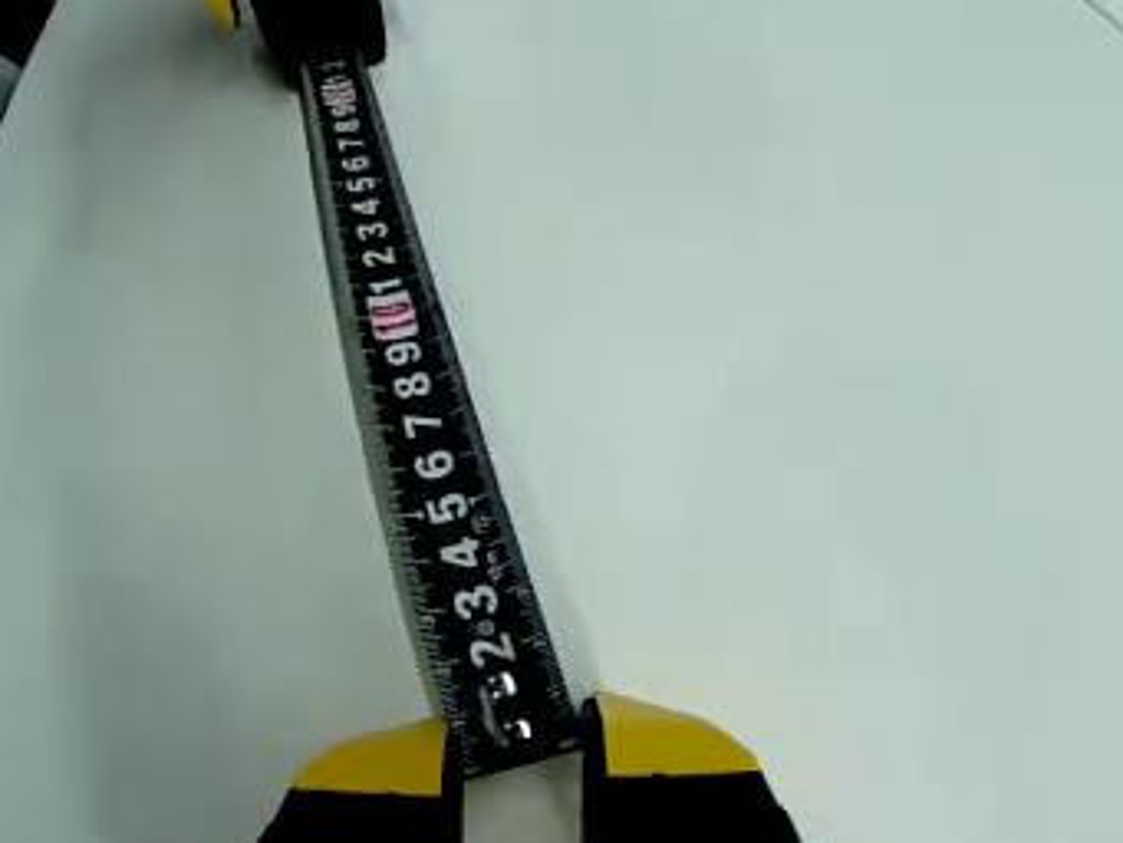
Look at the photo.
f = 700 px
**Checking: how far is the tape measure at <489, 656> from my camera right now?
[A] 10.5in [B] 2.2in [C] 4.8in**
[C]

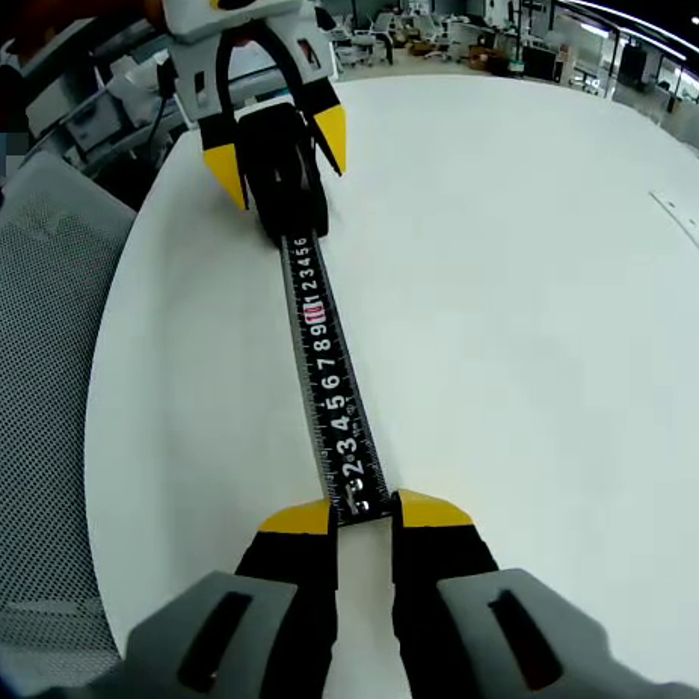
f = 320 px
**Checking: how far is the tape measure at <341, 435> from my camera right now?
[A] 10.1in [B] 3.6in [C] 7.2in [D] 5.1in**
[D]

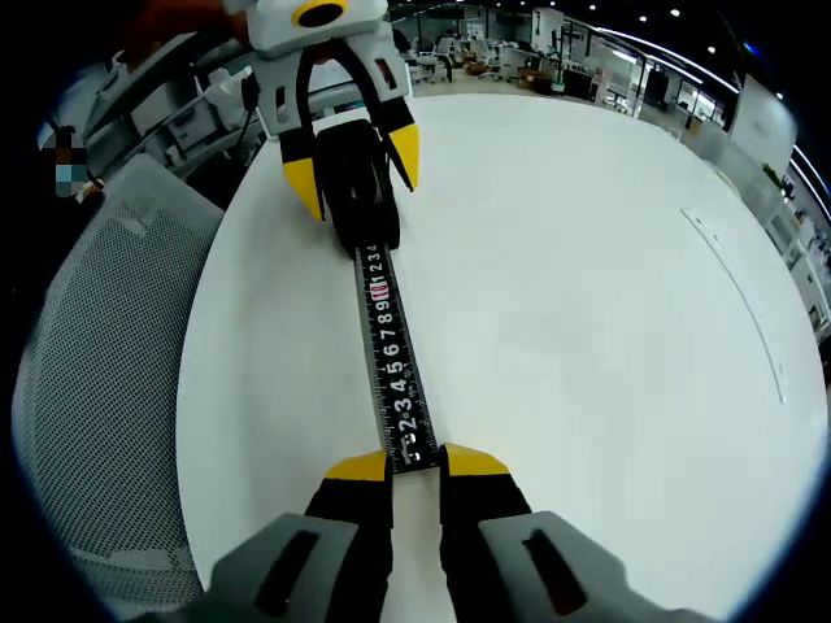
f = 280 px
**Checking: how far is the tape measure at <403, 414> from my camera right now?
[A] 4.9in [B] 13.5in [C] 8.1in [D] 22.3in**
[A]

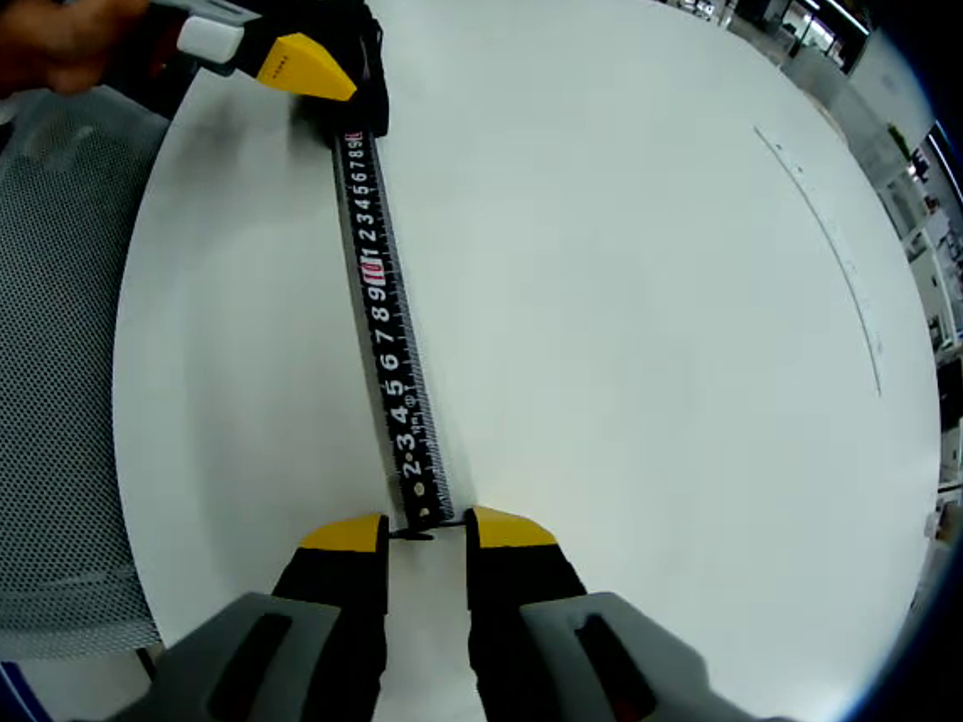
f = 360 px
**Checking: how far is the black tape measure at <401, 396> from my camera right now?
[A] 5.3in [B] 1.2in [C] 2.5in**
[A]

